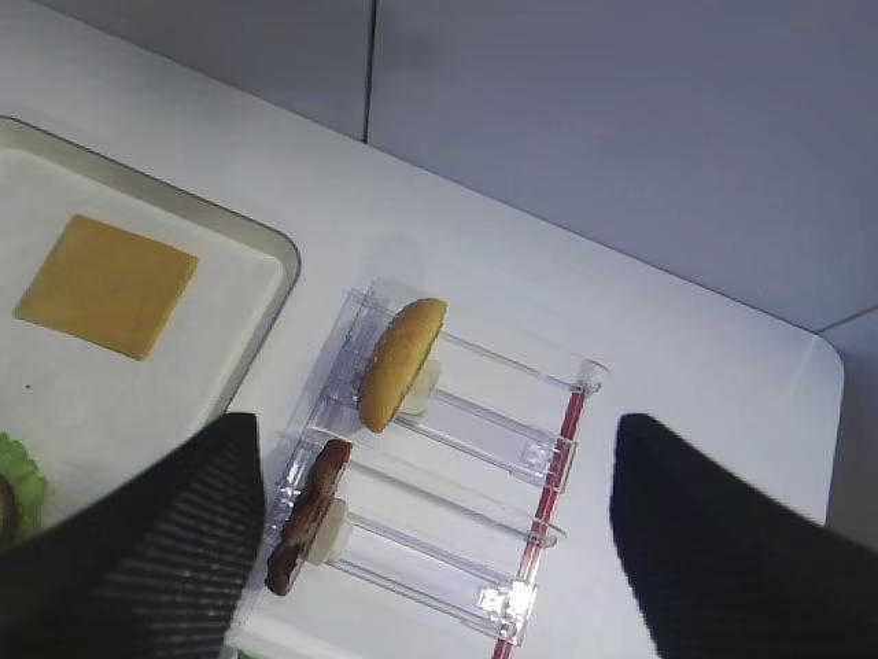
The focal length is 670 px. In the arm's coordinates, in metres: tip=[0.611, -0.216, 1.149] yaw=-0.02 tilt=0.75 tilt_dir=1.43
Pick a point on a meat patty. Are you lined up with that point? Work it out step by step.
Meat patty: at (309, 515)
Where the gripper would land if it went straight down: (375, 532)
Gap right in the picture: about -0.038 m
Gap up in the picture: about 0.004 m
Picture right, in the arm's axes = (cos(yaw), sin(yaw)) = (cos(-0.02), sin(-0.02)) = (1.000, -0.020)
Picture up, in the arm's axes = (-sin(yaw), cos(yaw)) = (0.020, 1.000)
Move = gap right * picture right + gap up * picture up = -0.038 * (1.000, -0.020) + 0.004 * (0.020, 1.000) = (-0.038, 0.005) m
Goal = tip + move = (0.611, -0.216) + (-0.038, 0.005) = (0.573, -0.211) m
Distance to move = sqrt((-0.038)^2 + 0.005^2) = 0.038 m
Lined up (within 0.02 m)? 0.038 >= 0.02, so no
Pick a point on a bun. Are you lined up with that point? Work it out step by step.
Bun: at (401, 363)
Where the gripper would land if it went straight down: (375, 532)
Gap right in the picture: about 0.007 m
Gap up in the picture: about 0.090 m
Picture right, in the arm's axes = (cos(yaw), sin(yaw)) = (cos(-0.02), sin(-0.02)) = (1.000, -0.020)
Picture up, in the arm's axes = (-sin(yaw), cos(yaw)) = (0.020, 1.000)
Move = gap right * picture right + gap up * picture up = 0.007 * (1.000, -0.020) + 0.090 * (0.020, 1.000) = (0.009, 0.090) m
Goal = tip + move = (0.611, -0.216) + (0.009, 0.090) = (0.620, -0.126) m
Distance to move = sqrt(0.009^2 + 0.090^2) = 0.090 m
Lined up (within 0.02 m)? 0.090 >= 0.02, so no
